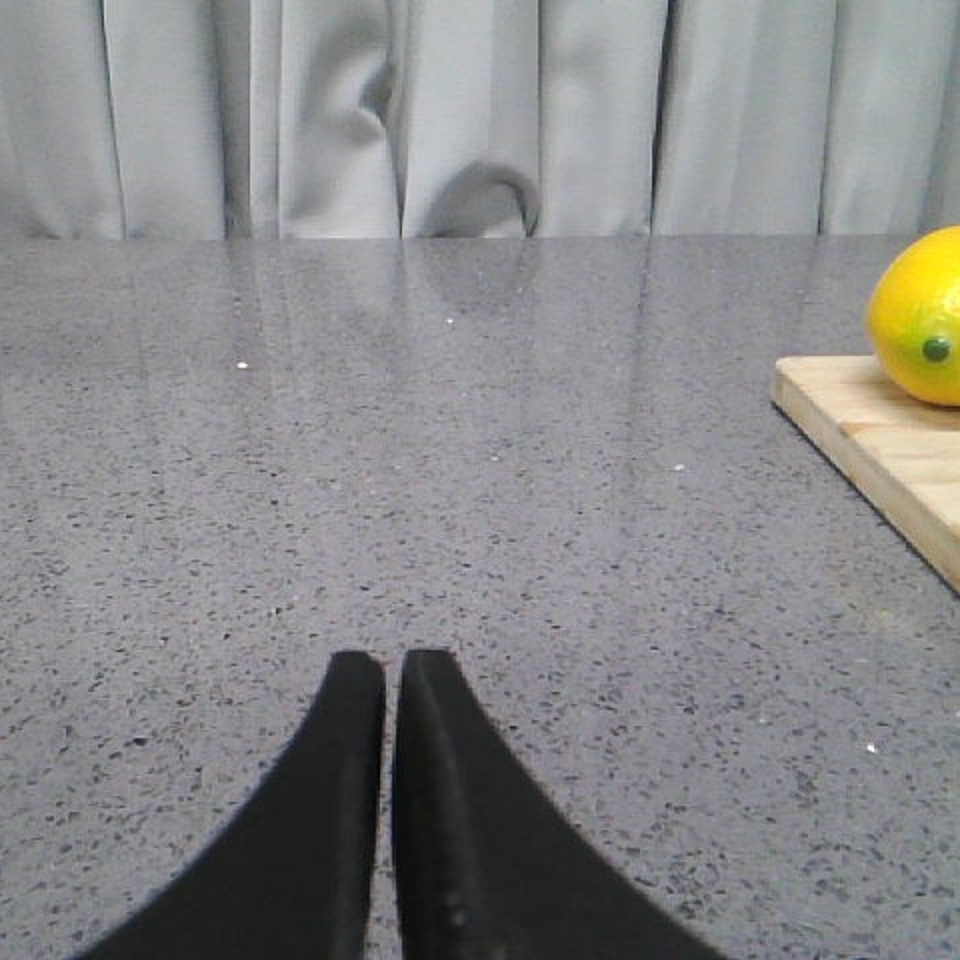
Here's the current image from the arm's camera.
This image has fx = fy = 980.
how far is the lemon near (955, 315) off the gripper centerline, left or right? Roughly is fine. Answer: Right by 19 cm.
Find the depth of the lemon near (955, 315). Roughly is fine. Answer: 33 cm.
